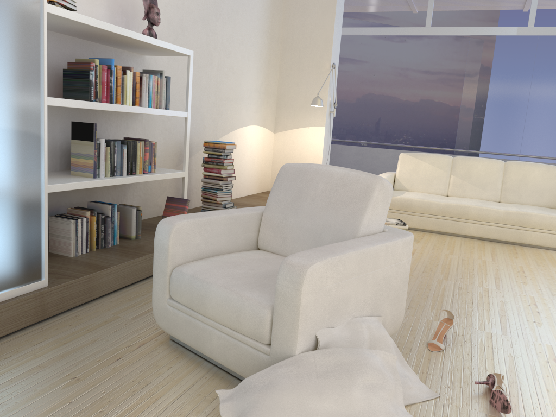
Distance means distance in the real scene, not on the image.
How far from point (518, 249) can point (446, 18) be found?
1120 centimetres

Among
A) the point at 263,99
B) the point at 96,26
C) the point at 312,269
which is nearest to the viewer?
the point at 312,269

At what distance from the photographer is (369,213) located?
221 cm

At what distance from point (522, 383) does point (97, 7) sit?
11.2 ft

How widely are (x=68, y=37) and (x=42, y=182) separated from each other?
1345mm

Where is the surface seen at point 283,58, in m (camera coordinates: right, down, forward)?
(0.08, -1.98, 6.36)

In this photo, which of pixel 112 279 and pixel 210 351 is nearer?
pixel 210 351

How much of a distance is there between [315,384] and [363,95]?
12.4 metres

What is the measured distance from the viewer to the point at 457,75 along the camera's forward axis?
14009 mm

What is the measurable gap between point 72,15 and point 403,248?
211cm

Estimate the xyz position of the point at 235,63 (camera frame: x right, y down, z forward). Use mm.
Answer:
(-467, -1586, 5278)

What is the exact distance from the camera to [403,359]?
2.08 m

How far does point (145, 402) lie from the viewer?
1769 mm

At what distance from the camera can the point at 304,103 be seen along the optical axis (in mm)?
6326

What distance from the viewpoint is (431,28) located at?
801 centimetres

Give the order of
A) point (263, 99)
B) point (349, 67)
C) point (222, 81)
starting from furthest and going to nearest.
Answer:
point (349, 67), point (263, 99), point (222, 81)

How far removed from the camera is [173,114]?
3565 millimetres

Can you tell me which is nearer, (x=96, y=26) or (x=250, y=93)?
(x=96, y=26)

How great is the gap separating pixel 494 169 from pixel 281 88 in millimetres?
2848

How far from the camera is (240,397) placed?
1629 mm

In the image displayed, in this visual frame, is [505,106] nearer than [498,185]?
No

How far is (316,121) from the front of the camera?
20.7 feet

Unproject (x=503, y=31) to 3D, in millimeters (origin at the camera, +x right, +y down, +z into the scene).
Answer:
(3566, -2802, 7610)
